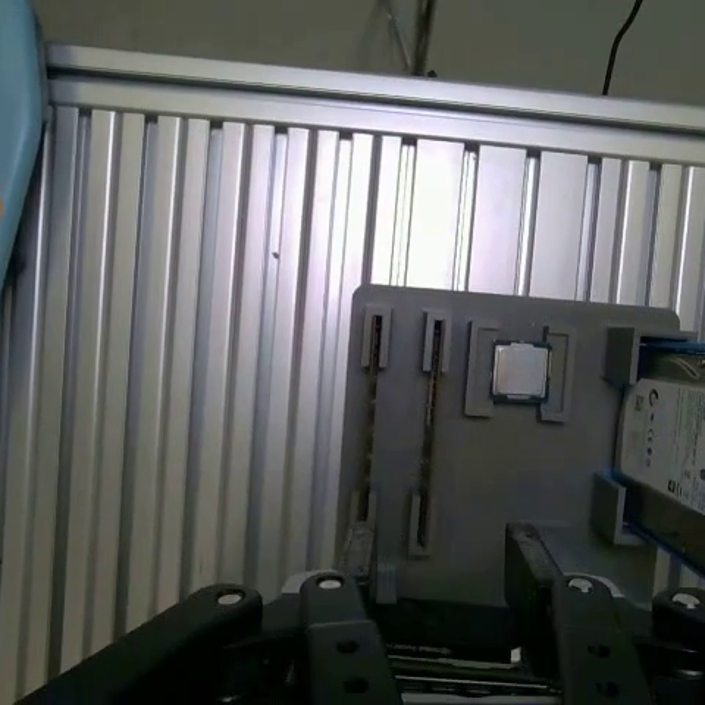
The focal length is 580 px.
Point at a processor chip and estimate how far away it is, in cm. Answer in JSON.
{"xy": [520, 370], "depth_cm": 34.9}
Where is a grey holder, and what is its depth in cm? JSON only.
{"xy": [517, 469], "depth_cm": 36.4}
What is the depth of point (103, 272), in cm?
35.7
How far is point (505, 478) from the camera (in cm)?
36.4
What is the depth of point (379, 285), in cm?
35.6
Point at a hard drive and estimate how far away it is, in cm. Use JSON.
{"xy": [699, 457], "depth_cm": 27.4}
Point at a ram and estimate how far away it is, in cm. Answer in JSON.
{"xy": [428, 432], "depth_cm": 35.6}
